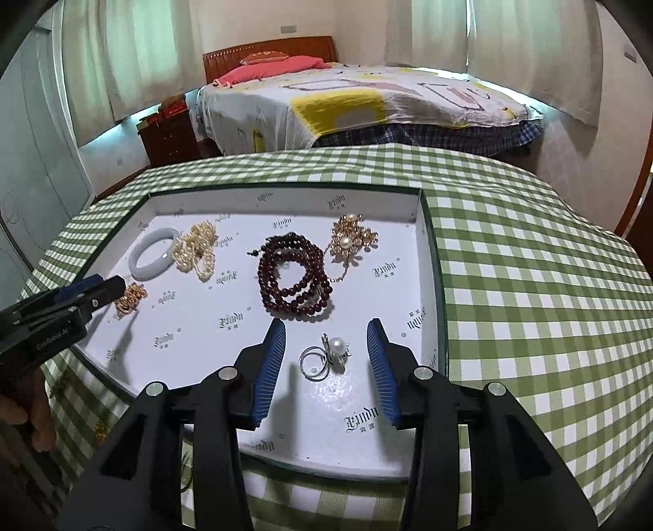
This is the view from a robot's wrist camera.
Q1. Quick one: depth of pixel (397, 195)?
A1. 21.3 centimetres

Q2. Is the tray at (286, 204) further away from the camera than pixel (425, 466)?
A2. Yes

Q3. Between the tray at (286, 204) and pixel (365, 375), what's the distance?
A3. 17.5 centimetres

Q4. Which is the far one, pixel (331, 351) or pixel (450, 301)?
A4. Pixel (450, 301)

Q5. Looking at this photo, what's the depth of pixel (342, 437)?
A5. 11.1 centimetres

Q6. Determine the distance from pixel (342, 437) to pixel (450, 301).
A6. 11.9 centimetres

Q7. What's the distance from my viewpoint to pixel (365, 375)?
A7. 13.5 centimetres

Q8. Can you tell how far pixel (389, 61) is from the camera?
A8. 152.1 centimetres

